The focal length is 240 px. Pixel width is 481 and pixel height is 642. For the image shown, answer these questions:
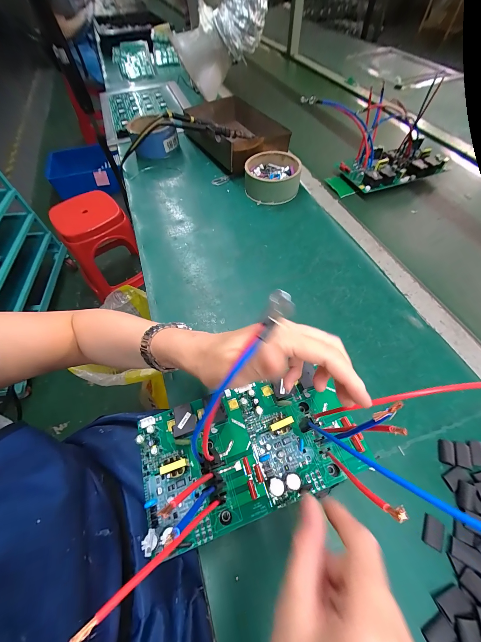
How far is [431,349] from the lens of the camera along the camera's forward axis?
0.34m

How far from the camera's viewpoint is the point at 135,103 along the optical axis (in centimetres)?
82.6

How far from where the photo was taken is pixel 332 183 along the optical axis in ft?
1.86

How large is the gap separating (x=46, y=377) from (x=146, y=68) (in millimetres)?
1426

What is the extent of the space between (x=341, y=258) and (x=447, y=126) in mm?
658

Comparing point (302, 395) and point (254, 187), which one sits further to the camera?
point (254, 187)

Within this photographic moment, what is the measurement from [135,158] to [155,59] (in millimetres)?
958

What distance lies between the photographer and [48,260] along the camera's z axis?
151.3cm

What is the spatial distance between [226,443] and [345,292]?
0.30 meters

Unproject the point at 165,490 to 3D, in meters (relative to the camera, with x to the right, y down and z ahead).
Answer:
(-0.076, 0.173, 0.246)

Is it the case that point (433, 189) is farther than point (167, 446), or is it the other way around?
point (433, 189)

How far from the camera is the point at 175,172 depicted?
623 millimetres

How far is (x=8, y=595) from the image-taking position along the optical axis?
0.405 ft

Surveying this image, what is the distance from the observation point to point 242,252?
460mm

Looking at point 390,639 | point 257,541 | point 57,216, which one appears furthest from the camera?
point 57,216

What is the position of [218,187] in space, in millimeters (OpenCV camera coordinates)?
(-54, -325, 585)

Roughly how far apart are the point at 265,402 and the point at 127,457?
0.728ft

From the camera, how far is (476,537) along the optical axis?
0.757ft

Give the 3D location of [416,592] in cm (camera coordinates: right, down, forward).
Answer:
(16.2, 24.9, 22.1)

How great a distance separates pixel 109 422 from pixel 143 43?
6.121 ft

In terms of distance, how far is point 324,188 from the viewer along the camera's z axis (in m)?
0.56

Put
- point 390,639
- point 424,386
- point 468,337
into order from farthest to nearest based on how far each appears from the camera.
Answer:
1. point 468,337
2. point 424,386
3. point 390,639

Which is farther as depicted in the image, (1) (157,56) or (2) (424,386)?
(1) (157,56)
